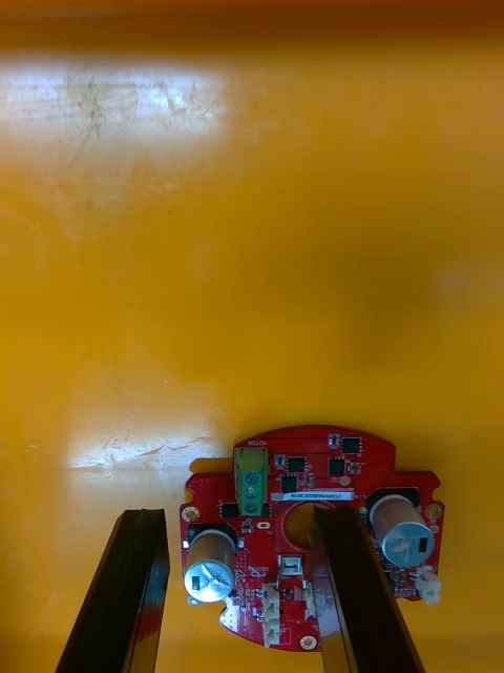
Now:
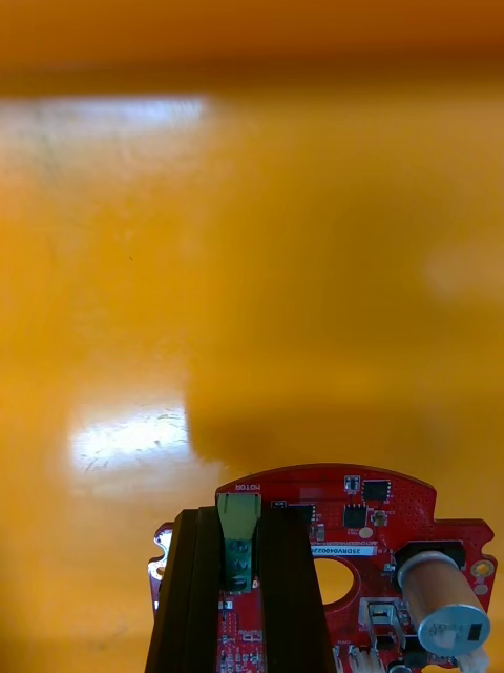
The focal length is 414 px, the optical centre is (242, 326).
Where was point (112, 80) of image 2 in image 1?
[161, 34]
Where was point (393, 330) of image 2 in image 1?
[424, 297]
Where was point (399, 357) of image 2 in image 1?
[430, 325]
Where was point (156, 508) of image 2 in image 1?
[175, 487]
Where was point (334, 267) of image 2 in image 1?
[367, 229]
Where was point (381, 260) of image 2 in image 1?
[414, 222]
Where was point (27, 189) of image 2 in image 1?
[70, 141]
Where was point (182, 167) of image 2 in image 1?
[223, 122]
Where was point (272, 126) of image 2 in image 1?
[312, 84]
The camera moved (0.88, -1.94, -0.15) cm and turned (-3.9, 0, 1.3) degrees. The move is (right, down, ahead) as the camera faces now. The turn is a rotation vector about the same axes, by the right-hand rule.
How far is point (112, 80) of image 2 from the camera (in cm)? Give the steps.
Match in image 1: (161, 34)
Lens distortion: small
Corrected for the turn = (161, 34) rotated by (3.9, 0, -1.3) degrees = (149, -8)
Disparity in y = -8 - 80 = -88 px
Pixels from centre = -8 - 326 = -334 px
Depth = (focal length · move down - pixels from centre · move ahead) / disparity = (414 · (-1.94) - (-334) · (-0.15)) / (-88) = (-803.16 - 50.1) / (-88) = -853.26 / (-88) = 9.7 cm
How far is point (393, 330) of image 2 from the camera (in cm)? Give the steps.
Match in image 1: (424, 297)
Lens distortion: small
Corrected for the turn = (424, 297) rotated by (3.9, 0, -1.3) degrees = (424, 264)
Disparity in y = 264 - 330 = -66 px
Pixels from centre = 264 - 326 = -62 px
Depth = (focal length · move down - pixels from centre · move ahead) / disparity = (414 · (-1.94) - (-62) · (-0.15)) / (-66) = (-803.16 - 9.3) / (-66) = -812.46 / (-66) = 12.3 cm
